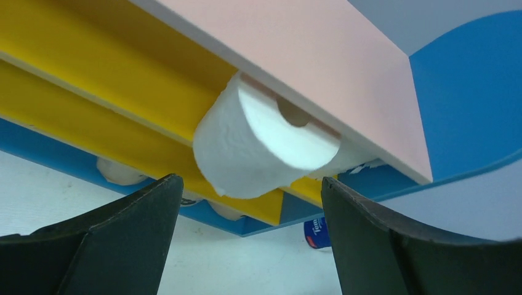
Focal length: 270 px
- I want to know the distance between the gripper fingertips and the plain white cylindrical paper-towel roll seen at (256, 153). Measure in m. Tell me briefly.
- Approximately 0.063 metres.
- I want to know the distance between the gripper fingertips and the yellow board seen at (95, 42). Measure in m. Tell me briefly.
- Approximately 0.233 metres.
